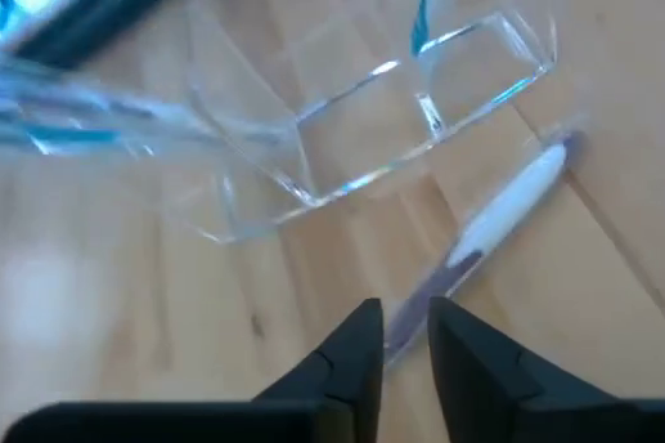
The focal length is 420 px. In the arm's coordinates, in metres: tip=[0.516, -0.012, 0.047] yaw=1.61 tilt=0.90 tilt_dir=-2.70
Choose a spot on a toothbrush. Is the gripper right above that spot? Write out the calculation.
Toothbrush: pixel (491, 226)
Where the gripper would land: (462, 344)
Error right in the picture ≈ 0.018 m
Error up in the picture ≈ 0.041 m
Picture right, in the arm's axes = (cos(yaw), sin(yaw)) = (cos(1.61), sin(1.61)) = (-0.039, 0.999)
Picture up, in the arm's axes = (-sin(yaw), cos(yaw)) = (-0.999, -0.039)
Move = error right * picture right + error up * picture up = 0.018 * (-0.039, 0.999) + 0.041 * (-0.999, -0.039) = (-0.042, 0.016) m
Target = tip + move = (0.516, -0.012) + (-0.042, 0.016) = (0.474, 0.004) m
Length of the move = sqrt((-0.042)^2 + 0.016^2) = 0.045 m
Lined up (within 0.02 m)? 0.045 >= 0.02, so no
